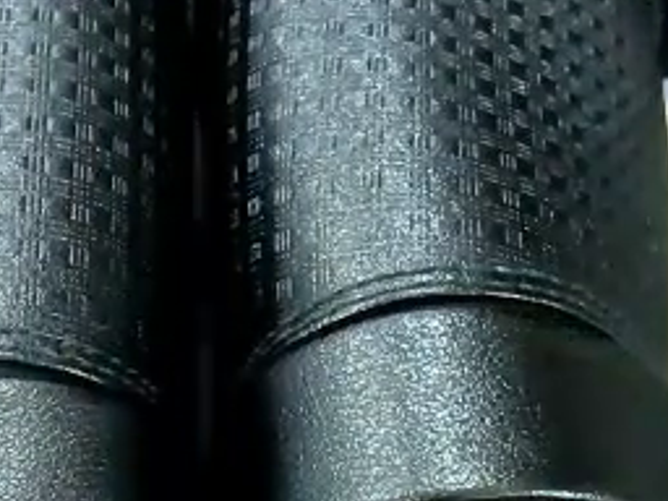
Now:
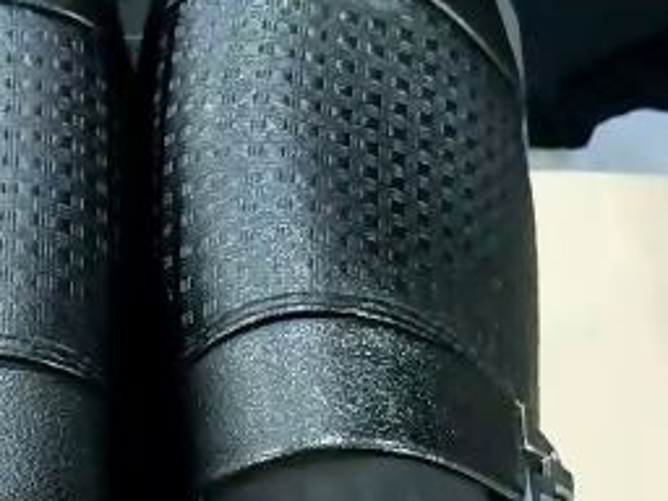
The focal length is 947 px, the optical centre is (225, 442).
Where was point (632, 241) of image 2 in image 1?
out of view
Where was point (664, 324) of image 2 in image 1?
out of view
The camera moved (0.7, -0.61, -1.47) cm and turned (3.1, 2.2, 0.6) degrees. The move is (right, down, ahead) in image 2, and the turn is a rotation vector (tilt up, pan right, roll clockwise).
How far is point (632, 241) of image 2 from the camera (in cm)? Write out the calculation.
Same point in image 1: out of view, so can't triangulate
Estimated depth ≈ 34.0 cm
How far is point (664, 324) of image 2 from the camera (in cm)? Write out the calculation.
Same point in image 1: out of view, so can't triangulate
Estimated depth ≈ 33.7 cm
